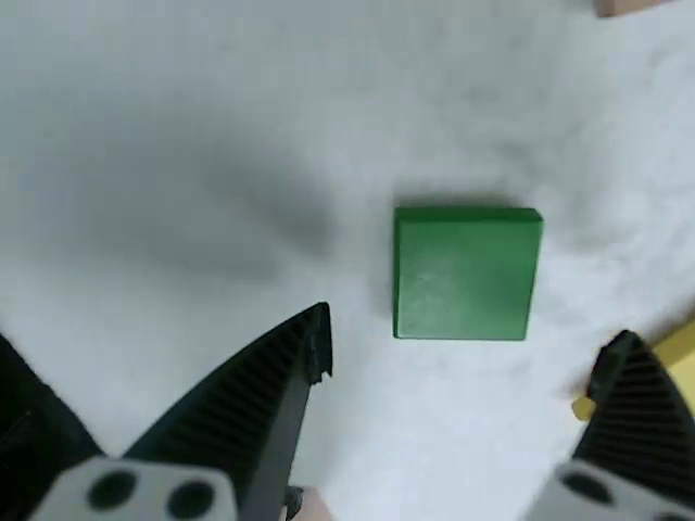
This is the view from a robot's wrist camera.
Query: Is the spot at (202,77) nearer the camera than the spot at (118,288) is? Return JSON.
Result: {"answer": true}
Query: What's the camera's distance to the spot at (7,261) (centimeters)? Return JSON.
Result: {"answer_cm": 13}
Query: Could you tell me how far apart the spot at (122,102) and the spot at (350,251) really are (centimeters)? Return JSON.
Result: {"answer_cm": 6}
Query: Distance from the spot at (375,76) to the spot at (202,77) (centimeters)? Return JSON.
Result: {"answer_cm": 4}
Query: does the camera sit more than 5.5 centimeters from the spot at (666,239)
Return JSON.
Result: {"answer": true}
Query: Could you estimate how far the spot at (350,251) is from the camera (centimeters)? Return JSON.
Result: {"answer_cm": 13}
